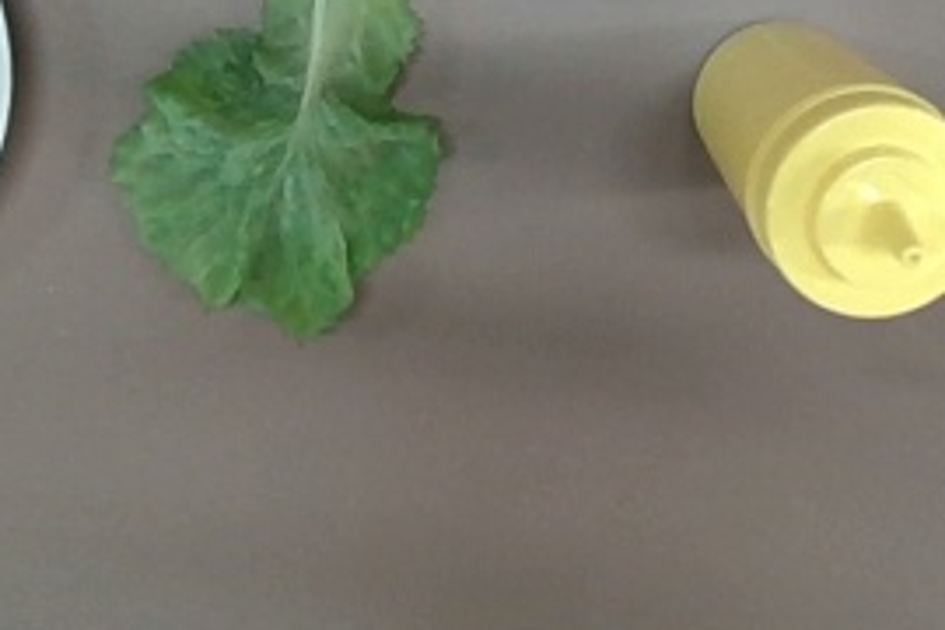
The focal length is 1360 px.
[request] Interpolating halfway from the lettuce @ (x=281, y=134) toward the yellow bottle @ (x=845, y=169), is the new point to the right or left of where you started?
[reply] Right.
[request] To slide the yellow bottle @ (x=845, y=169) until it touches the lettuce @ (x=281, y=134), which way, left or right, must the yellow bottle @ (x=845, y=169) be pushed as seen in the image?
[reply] Left.
